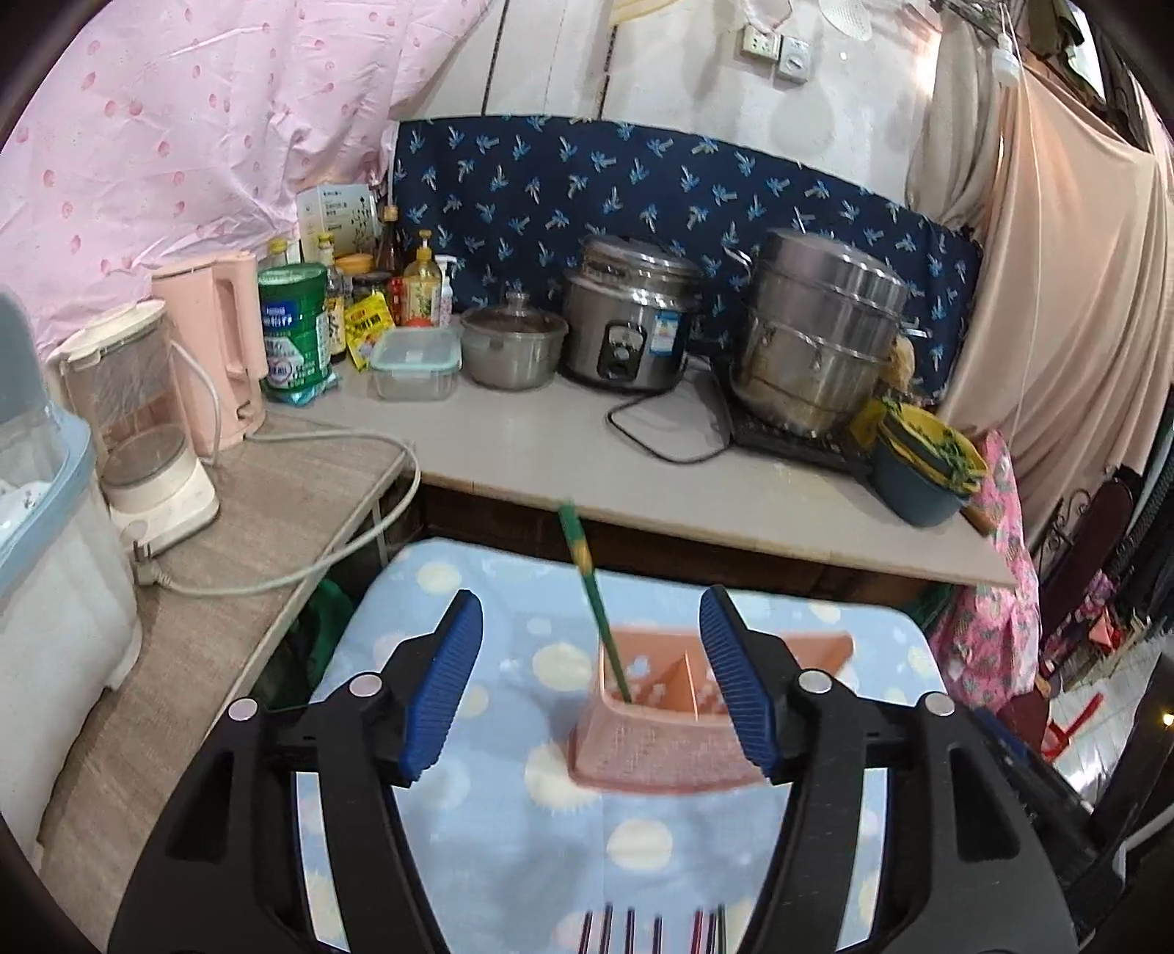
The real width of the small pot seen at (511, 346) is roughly 169mm.
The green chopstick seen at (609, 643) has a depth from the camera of 253mm.
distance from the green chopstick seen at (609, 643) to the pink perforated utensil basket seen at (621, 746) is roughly 73mm
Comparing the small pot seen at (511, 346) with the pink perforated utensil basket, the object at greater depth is the small pot.
